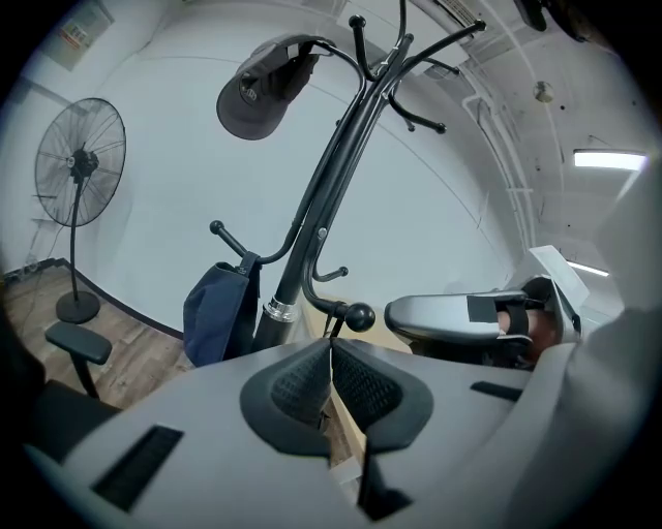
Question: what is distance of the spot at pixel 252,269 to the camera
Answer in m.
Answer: Roughly 0.213m from the viewpoint.

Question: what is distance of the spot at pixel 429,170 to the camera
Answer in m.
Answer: Roughly 1.287m from the viewpoint.

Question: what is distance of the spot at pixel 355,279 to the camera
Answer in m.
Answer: Roughly 1.295m from the viewpoint.

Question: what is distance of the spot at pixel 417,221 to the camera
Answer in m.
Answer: Roughly 1.360m from the viewpoint.

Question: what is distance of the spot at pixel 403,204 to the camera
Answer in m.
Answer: Roughly 1.272m from the viewpoint.

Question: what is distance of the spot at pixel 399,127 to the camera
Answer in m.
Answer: Roughly 1.093m from the viewpoint.

